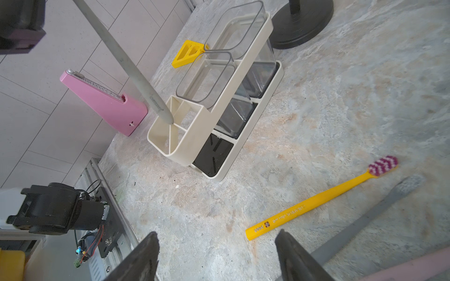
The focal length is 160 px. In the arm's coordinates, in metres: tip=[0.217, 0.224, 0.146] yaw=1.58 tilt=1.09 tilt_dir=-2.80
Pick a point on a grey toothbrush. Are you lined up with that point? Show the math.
Grey toothbrush: pixel (325, 252)
Going straight down, the gripper lands at: (276, 244)
Gap right in the picture ≈ 0.052 m
Gap up in the picture ≈ -0.007 m
Picture right, in the arm's axes = (cos(yaw), sin(yaw)) = (cos(1.58), sin(1.58)) = (-0.009, 1.000)
Picture up, in the arm's axes = (-sin(yaw), cos(yaw)) = (-1.000, -0.009)
Move = gap right × picture right + gap up × picture up = 0.052 × (-0.009, 1.000) + (-0.007) × (-1.000, -0.009) = (0.007, 0.052) m
Goal = tip + move = (0.217, 0.224) + (0.007, 0.052) = (0.224, 0.276) m
Length of the move = √(0.007² + 0.052²) = 0.052 m
Lined up (within 0.02 m)? 0.052 ≥ 0.02, so no
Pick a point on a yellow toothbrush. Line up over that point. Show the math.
Yellow toothbrush: pixel (383, 165)
Going straight down, the gripper lands at: (276, 244)
Gap right in the picture ≈ 0.123 m
Gap up in the picture ≈ 0.064 m
Picture right, in the arm's axes = (cos(yaw), sin(yaw)) = (cos(1.58), sin(1.58)) = (-0.009, 1.000)
Picture up, in the arm's axes = (-sin(yaw), cos(yaw)) = (-1.000, -0.009)
Move = gap right × picture right + gap up × picture up = 0.123 × (-0.009, 1.000) + 0.064 × (-1.000, -0.009) = (-0.065, 0.122) m
Goal = tip + move = (0.217, 0.224) + (-0.065, 0.122) = (0.152, 0.346) m
Length of the move = √((-0.065)² + 0.122²) = 0.138 m
Lined up before the move (within 0.02 m)? 0.138 ≥ 0.02, so no
